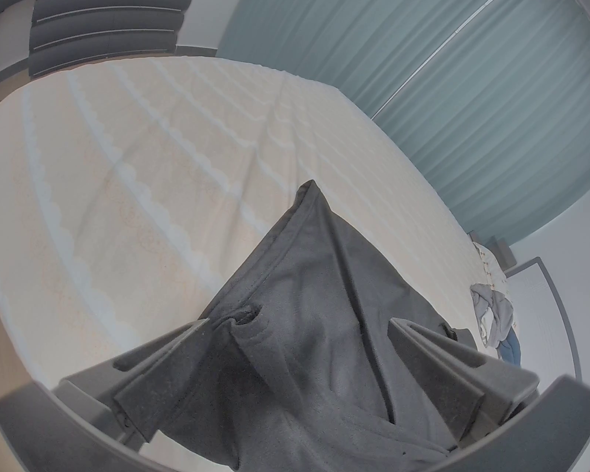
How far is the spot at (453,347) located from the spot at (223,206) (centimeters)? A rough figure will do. Around 20 cm, point to point.
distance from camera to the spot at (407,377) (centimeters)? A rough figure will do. Roughly 19 cm from the viewpoint.
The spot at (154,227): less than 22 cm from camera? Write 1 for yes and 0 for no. 1
